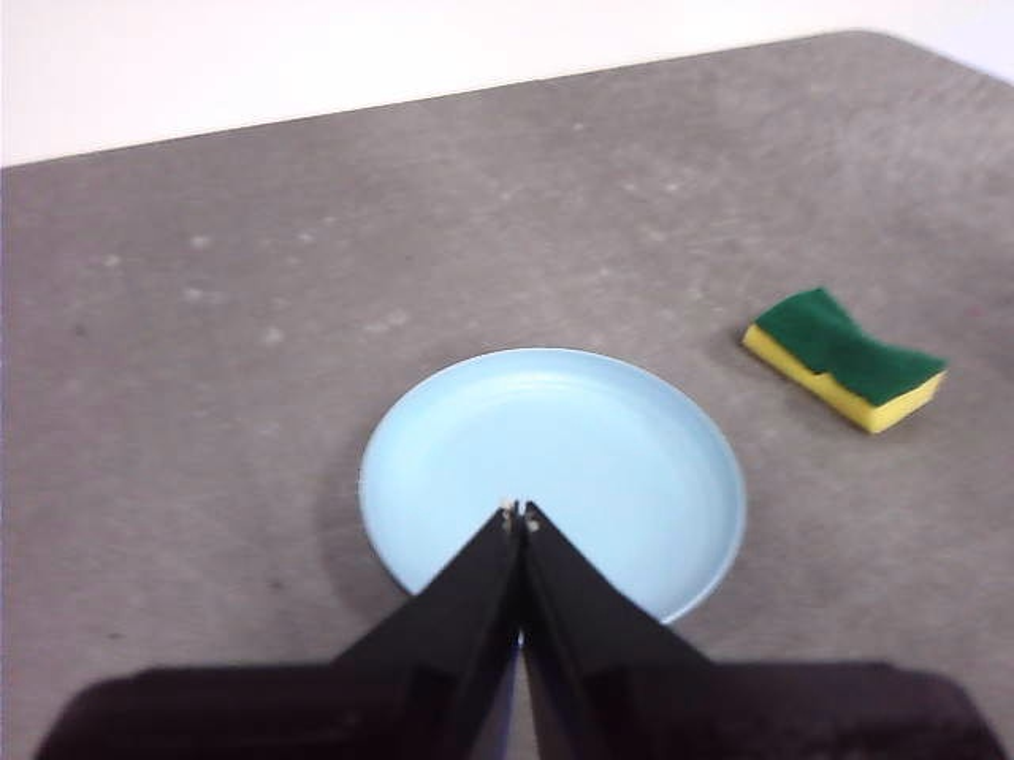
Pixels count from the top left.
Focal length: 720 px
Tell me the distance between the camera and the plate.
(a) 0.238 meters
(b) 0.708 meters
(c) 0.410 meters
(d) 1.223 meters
(c) 0.410 meters
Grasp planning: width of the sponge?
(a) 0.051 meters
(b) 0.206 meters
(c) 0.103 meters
(a) 0.051 meters
